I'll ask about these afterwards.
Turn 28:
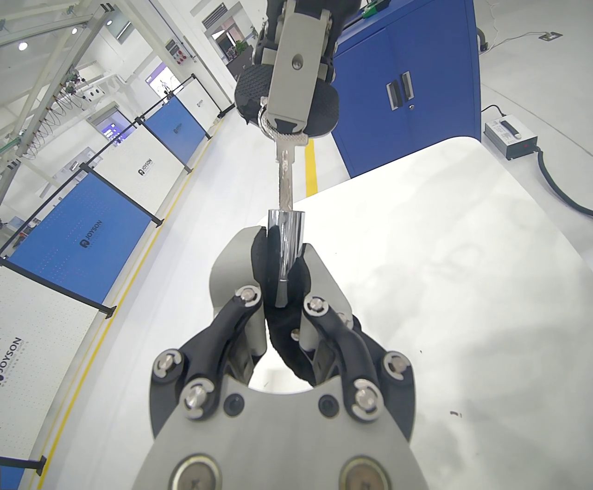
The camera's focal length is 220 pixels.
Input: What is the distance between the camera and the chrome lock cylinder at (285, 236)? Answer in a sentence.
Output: In this image, the depth of the chrome lock cylinder at (285, 236) is roughly 108 mm.
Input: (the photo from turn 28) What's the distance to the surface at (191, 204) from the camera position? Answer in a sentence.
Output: From the look of it, the surface at (191, 204) is 3049 mm from the camera.
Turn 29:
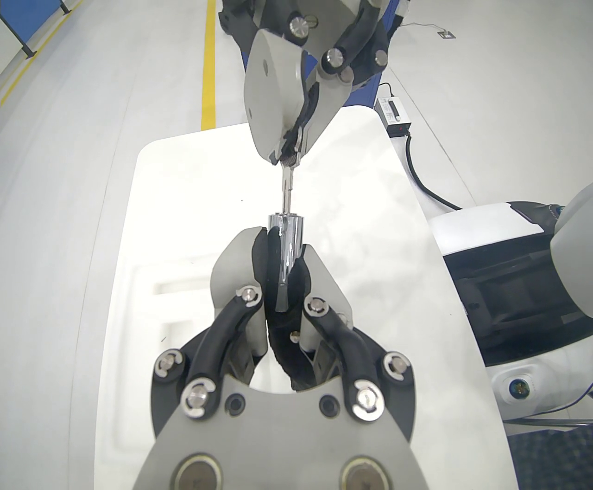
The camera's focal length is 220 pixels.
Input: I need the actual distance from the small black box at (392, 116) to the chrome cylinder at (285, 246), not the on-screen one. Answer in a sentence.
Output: The vector from the small black box at (392, 116) to the chrome cylinder at (285, 246) has a length of 1495 mm.
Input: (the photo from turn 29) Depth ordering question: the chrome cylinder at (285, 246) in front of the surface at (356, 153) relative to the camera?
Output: Yes
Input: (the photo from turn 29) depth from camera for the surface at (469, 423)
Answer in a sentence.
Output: The distance between the lens and the surface at (469, 423) is 276 mm.
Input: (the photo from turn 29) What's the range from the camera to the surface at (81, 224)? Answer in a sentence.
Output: In camera coordinates, the surface at (81, 224) has a depth of 1213 mm.
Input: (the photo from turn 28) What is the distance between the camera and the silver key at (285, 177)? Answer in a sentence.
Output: Measured from the camera, the silver key at (285, 177) is 118 mm away.
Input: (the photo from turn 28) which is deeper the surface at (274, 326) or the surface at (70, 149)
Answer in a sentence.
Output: Measured from the camera, the farther of the surface at (274, 326) and the surface at (70, 149) is the surface at (70, 149).
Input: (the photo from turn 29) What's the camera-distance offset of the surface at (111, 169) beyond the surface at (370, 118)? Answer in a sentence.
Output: Compared with the surface at (370, 118), the surface at (111, 169) is farther from the lens by 837 mm.
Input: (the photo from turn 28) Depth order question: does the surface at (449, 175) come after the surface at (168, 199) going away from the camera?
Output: No
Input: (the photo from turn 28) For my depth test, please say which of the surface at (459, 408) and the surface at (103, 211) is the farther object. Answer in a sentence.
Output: Of the two, the surface at (459, 408) and the surface at (103, 211), the farther is the surface at (103, 211).
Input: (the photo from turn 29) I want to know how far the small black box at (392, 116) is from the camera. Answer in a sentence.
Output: The camera sees the small black box at (392, 116) at a depth of 1233 mm.
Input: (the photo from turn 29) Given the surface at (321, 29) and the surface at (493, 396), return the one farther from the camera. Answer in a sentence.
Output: From the camera's viewpoint, the farther of the surface at (321, 29) and the surface at (493, 396) is the surface at (493, 396).
